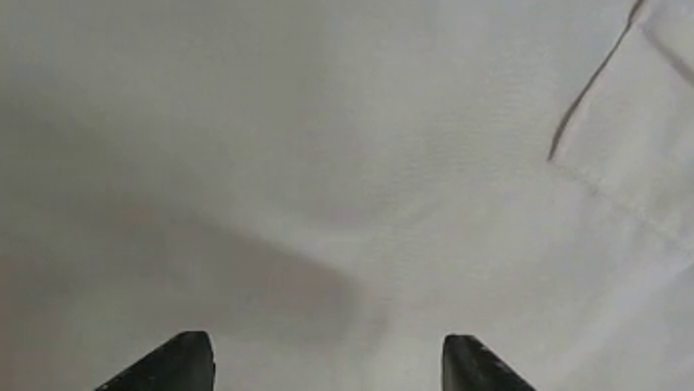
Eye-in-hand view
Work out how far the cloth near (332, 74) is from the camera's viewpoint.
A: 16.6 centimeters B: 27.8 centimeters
A: 16.6 centimeters
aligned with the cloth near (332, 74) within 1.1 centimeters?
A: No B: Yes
A: No
